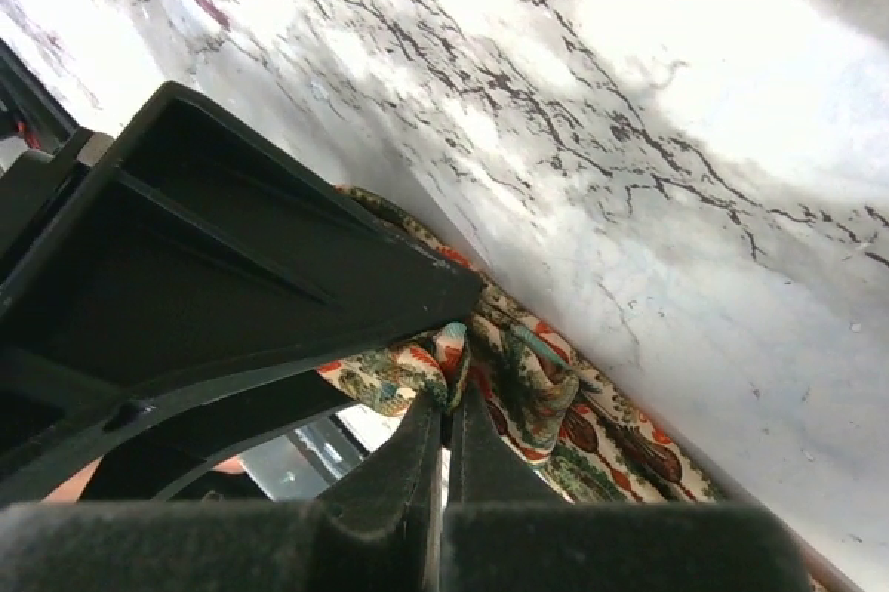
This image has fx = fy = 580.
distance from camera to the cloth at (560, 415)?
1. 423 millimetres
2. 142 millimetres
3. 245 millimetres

2

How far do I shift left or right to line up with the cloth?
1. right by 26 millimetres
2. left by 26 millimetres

1

